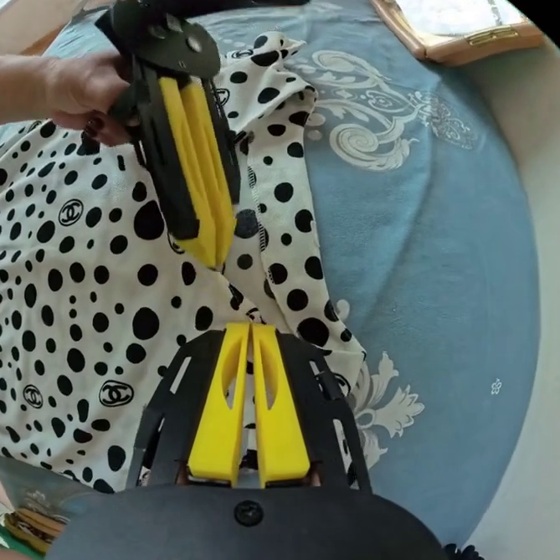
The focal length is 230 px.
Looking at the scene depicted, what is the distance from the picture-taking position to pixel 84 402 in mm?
166

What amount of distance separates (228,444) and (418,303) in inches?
8.94

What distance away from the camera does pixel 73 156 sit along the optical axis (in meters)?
0.198

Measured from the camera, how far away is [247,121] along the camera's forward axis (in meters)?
0.216

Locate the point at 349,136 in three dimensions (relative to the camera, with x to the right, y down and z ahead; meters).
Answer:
(0.080, -0.163, 0.240)

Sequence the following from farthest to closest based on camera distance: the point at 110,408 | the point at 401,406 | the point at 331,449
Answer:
1. the point at 401,406
2. the point at 110,408
3. the point at 331,449

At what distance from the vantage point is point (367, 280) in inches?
8.50

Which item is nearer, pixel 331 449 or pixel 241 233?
pixel 331 449

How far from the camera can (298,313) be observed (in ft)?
0.654

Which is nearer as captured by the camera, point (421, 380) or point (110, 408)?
point (110, 408)

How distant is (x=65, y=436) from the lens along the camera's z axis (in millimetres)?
151

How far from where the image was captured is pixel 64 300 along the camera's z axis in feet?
0.592

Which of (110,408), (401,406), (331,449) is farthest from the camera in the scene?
(401,406)

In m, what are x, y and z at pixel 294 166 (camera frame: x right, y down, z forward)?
(0.016, -0.111, 0.220)

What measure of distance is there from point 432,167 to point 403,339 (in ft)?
0.683

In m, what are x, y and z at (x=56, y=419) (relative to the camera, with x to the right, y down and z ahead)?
(-0.262, 0.149, 0.155)

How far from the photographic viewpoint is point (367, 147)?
239 millimetres

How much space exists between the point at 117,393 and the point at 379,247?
0.966 ft

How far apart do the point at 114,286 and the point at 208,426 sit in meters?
0.192

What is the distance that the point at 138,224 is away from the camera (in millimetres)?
199

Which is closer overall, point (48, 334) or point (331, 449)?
point (331, 449)

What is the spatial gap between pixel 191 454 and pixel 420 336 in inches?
9.31

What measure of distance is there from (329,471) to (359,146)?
28.6cm
